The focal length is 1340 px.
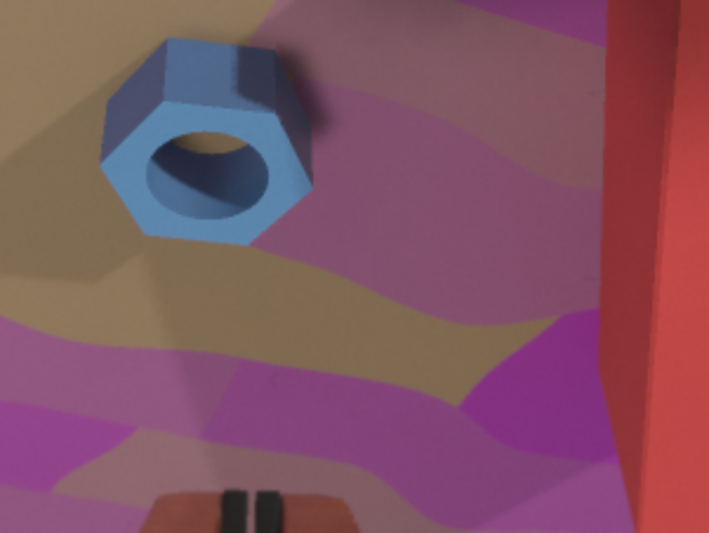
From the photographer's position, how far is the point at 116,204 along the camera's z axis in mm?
204

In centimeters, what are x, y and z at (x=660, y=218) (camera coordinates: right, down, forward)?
(3.6, -0.6, 16.2)

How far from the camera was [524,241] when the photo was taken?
0.707ft

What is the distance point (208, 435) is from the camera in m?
0.251

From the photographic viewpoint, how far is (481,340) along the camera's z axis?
0.234 m

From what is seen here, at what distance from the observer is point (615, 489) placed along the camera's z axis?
27.1 cm

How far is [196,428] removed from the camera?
0.818 feet

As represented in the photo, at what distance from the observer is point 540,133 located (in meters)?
0.198

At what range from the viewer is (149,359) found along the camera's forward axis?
0.766 feet

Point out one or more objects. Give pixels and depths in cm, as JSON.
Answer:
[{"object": "nut", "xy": [208, 180], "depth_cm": 19.4}]
